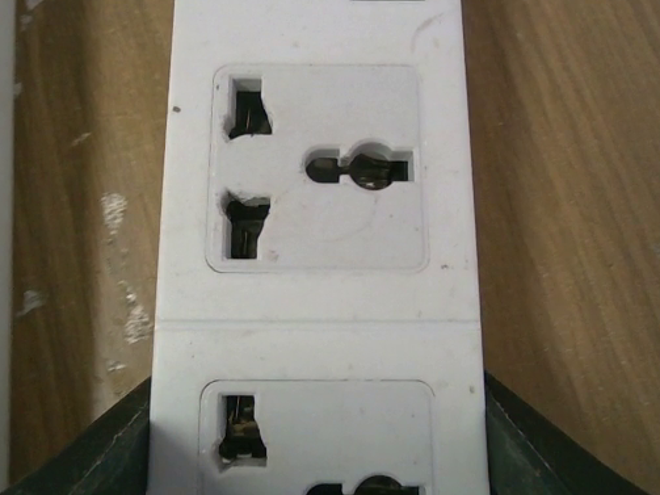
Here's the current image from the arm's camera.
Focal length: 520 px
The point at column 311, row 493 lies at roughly 7.9 centimeters from the camera.
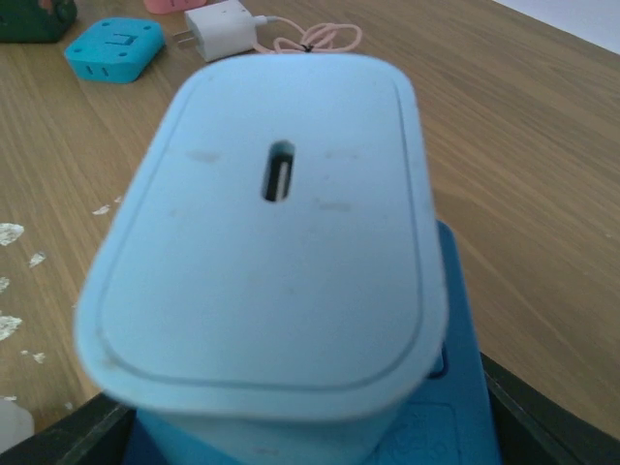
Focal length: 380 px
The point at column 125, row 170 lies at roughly 22.5 centimeters from the camera.
